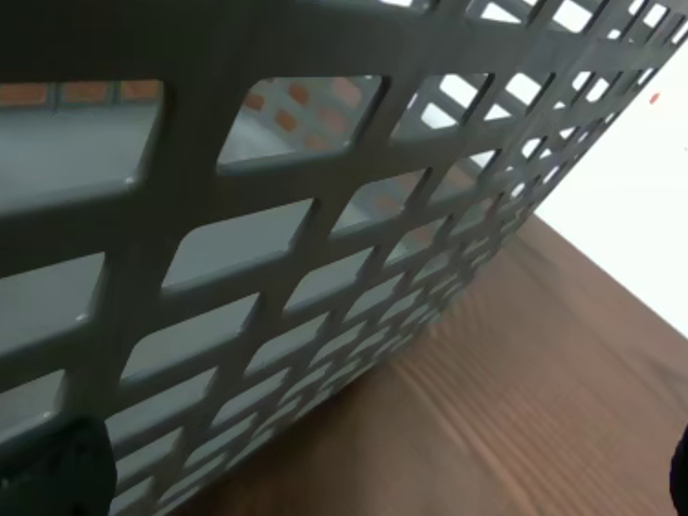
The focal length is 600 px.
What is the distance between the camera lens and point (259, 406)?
0.199 metres

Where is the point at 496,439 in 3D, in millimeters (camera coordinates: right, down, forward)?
(93, 110, 358)

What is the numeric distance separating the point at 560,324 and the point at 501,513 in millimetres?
216

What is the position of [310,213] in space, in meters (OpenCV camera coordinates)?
(-0.006, -0.008, 0.114)

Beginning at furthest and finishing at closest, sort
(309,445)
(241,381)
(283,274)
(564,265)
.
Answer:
(564,265)
(309,445)
(241,381)
(283,274)

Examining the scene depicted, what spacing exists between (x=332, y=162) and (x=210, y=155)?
30 mm

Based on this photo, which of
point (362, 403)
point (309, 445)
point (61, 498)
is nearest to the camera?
point (61, 498)

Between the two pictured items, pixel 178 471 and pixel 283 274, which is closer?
pixel 283 274

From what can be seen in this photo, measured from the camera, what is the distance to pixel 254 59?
0.236ft

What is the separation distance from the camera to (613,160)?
59.7cm

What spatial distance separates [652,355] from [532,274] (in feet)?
0.421

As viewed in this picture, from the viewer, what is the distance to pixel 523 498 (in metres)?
0.333

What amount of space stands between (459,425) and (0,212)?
1.074 feet

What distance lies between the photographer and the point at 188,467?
7.48 inches

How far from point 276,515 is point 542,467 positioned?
175 mm

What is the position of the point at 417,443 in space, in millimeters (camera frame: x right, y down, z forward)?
(41, 103, 333)

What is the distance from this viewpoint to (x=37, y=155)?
12.68 inches

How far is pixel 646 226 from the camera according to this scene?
592 millimetres

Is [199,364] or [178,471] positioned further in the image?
[178,471]

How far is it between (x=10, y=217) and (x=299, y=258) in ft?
0.212

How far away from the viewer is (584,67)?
170mm

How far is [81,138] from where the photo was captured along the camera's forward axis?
1.132 ft
